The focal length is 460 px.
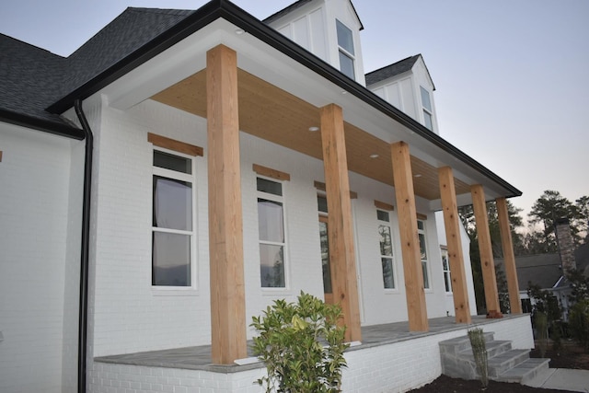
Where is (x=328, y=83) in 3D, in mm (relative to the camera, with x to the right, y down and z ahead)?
(424, -1430, 5801)

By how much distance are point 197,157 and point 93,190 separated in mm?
1720

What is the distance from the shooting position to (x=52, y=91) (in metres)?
7.03

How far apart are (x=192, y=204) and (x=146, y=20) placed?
108 inches

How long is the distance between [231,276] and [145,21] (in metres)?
4.48

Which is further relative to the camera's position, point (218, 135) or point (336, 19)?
point (336, 19)

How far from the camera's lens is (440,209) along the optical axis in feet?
46.8

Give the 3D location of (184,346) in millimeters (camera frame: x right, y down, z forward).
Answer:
(-1499, 2045, 6262)

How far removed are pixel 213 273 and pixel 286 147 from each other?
505cm

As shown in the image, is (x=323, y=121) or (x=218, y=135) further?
(x=323, y=121)

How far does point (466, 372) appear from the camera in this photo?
690 centimetres

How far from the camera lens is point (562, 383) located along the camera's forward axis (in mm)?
6547

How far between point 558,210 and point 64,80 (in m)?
46.4

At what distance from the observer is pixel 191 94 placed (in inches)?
247

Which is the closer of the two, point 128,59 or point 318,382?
point 318,382

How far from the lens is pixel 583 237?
142ft

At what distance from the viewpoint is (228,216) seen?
4.16 meters

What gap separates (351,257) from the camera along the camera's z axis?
227 inches

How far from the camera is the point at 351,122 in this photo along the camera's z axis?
7098 millimetres

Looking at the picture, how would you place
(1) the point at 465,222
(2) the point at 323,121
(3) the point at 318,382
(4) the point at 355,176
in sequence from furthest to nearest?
(1) the point at 465,222 > (4) the point at 355,176 > (2) the point at 323,121 > (3) the point at 318,382

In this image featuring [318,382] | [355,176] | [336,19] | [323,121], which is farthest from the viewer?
[355,176]

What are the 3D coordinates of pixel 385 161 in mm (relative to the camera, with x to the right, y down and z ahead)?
(1929, -744, 9773)

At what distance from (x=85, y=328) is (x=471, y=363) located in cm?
540
